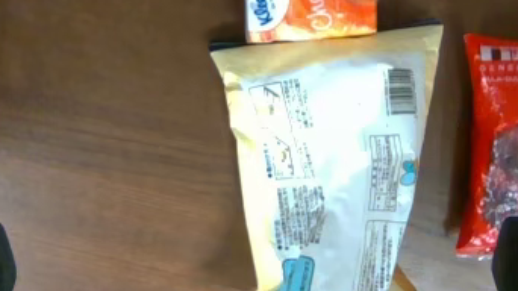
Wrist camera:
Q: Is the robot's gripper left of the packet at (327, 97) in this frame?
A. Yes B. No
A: A.
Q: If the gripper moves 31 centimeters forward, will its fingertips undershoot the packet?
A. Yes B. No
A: B.
